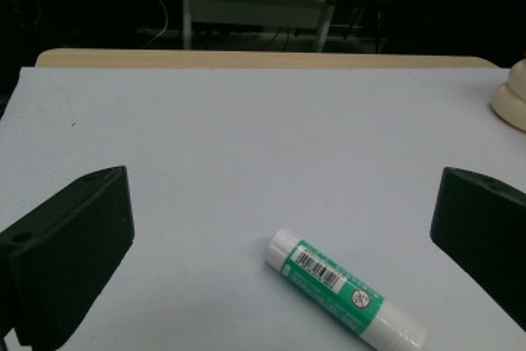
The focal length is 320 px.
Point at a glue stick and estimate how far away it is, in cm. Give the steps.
Pixel: (387, 328)
Endpoints: (331, 313), (357, 278)
Apparent size = √((357 - 331)² + (313 - 278)²) = 44 px
Physical size ≈ 2.5 cm
Depth = focal length × physical size / apparent size = 320 × 2.5 / 44 = 18.2 cm
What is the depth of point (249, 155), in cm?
28.6
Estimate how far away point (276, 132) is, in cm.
31.8
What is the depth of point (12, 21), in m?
1.215
